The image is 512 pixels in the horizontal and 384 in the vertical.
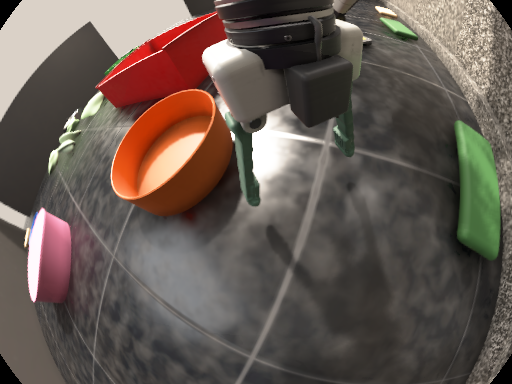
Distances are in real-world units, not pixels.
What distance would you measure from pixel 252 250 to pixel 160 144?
13.69 inches

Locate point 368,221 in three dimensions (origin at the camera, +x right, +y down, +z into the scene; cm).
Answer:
(16.1, 4.2, 22.5)

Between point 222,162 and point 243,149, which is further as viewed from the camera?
point 222,162

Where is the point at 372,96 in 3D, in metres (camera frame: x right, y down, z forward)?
(0.263, -0.215, 0.313)

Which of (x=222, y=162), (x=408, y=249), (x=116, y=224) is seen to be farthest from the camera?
(x=116, y=224)

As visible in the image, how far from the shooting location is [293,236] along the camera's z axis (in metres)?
0.25

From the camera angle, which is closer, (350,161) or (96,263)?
(350,161)

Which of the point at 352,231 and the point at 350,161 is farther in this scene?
the point at 350,161

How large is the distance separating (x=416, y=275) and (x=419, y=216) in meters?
0.09

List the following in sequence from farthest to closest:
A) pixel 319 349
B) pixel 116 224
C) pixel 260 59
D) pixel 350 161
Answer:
1. pixel 116 224
2. pixel 350 161
3. pixel 319 349
4. pixel 260 59

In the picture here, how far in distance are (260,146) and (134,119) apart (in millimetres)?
544

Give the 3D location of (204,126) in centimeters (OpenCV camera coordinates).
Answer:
(-11.7, -14.9, 38.5)

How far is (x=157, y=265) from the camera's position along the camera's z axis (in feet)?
0.91

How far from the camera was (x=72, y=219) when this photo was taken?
438 mm

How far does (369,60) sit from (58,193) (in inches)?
61.07

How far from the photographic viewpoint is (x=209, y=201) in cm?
30.4

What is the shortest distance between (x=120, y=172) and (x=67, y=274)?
46.0 centimetres

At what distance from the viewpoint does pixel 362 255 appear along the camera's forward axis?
20.9cm

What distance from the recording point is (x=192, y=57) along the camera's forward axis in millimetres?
425

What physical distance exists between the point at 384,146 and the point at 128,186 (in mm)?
518

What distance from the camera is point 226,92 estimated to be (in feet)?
0.27

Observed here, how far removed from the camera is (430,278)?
15.8 centimetres

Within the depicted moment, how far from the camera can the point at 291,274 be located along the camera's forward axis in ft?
0.74
